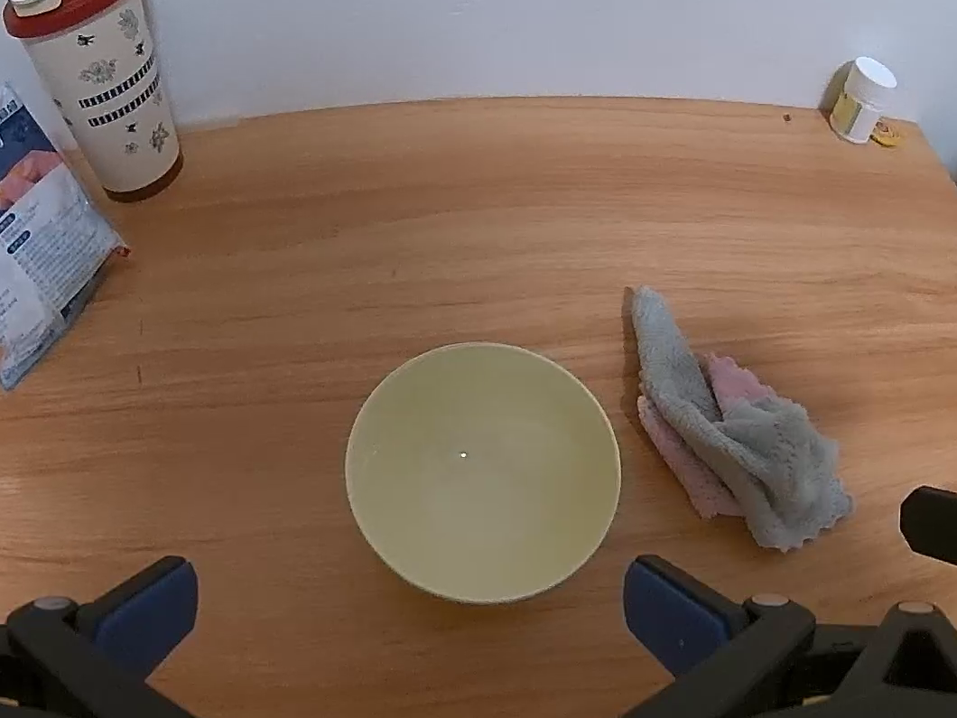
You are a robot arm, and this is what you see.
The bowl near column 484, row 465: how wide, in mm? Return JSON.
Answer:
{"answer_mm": 114}
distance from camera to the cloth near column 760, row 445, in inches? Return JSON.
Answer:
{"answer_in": 11.1}
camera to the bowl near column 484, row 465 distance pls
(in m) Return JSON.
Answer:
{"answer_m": 0.307}
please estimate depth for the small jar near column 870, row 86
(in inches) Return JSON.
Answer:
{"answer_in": 15.4}
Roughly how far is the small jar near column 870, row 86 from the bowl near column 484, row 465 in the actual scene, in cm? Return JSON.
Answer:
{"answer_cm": 42.8}
